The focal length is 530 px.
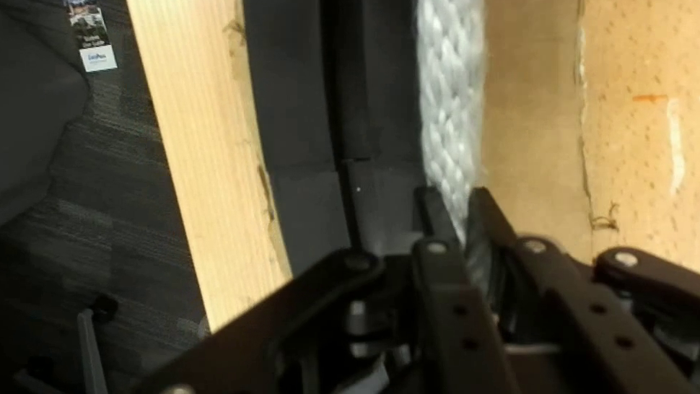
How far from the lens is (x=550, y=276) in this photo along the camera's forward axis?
0.362 ft

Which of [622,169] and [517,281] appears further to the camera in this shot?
[622,169]

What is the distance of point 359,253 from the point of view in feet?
0.397

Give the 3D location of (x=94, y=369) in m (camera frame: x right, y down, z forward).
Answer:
(-0.724, 0.491, 1.522)

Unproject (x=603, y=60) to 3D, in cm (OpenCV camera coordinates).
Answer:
(10.3, -5.5, 21.3)

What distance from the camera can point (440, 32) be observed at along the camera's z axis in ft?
0.481

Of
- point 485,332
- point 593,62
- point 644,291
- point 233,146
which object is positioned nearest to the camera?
point 485,332

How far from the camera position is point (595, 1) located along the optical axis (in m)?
0.206

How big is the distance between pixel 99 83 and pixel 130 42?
141 mm

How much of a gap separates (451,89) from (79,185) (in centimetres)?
146.3

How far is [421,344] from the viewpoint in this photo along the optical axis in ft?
0.341

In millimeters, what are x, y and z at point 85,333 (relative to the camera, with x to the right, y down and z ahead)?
(-740, 384, 1507)

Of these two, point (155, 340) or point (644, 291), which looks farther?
point (155, 340)

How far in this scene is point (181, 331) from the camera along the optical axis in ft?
4.955

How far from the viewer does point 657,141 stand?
219 millimetres

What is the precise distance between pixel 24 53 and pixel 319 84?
1247 millimetres

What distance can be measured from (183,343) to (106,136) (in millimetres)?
615

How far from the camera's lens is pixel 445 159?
158mm

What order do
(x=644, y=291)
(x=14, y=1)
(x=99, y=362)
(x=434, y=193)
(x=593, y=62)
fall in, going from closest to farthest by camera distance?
(x=644, y=291)
(x=434, y=193)
(x=593, y=62)
(x=14, y=1)
(x=99, y=362)

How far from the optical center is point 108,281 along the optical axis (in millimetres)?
1509

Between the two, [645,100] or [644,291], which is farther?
[645,100]

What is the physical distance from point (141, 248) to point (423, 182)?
1.407 meters

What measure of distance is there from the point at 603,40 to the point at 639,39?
1.3 centimetres
